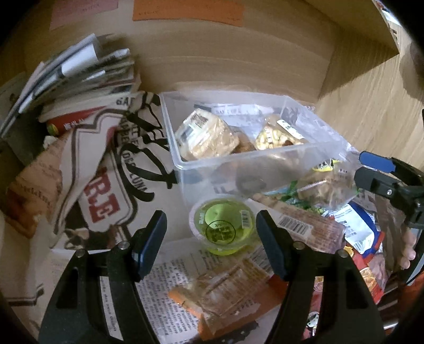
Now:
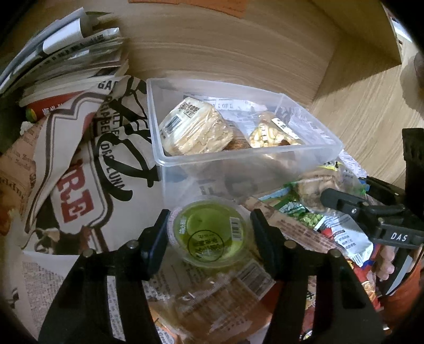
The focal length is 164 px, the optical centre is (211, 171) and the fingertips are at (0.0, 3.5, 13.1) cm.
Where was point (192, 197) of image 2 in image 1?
[207, 195]
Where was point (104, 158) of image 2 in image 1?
[126, 166]
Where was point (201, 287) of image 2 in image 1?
[216, 271]
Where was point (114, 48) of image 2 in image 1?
[127, 67]
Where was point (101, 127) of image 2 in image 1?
[121, 138]
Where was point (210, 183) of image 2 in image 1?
[222, 183]
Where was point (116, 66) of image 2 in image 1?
[131, 83]
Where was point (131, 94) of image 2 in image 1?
[146, 107]
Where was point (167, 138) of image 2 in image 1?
[183, 146]
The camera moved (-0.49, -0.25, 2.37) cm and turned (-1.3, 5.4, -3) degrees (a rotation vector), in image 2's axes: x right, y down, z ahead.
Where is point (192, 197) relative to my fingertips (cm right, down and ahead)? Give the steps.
In image 1: (207, 195)
Lens distortion: small
With the camera's turn undone = (207, 195) rotated by (1.3, -5.4, 3) degrees = (190, 191)
Parallax in y = 191 - 197 = -6 px, too small to triangulate
Estimated depth ≈ 13.6 cm
Right of the camera = (x - centre x) * depth / focal length = (192 - 211) * 13.6 / 164 = -1.6 cm
Down from the camera = (y - centre y) * depth / focal length = (197 - 171) * 13.6 / 164 = 2.2 cm
Offset = (right, down, depth) - fingertips = (-1.6, 2.2, 13.6) - (0.0, 3.5, 13.1) = (-1.6, -1.3, 0.5) cm
Between the fingers? maybe
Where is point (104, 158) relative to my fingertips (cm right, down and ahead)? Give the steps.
In image 1: (126, 166)
Lens distortion: too large to triangulate
Estimated depth ≈ 15.7 cm
Right of the camera ≈ -12.2 cm
Down from the camera ≈ -1.4 cm
Offset = (right, down, depth) - fingertips = (-12.2, -1.4, 15.7) - (0.0, 3.5, 13.1) = (-12.2, -4.9, 2.6) cm
Between the fingers? no
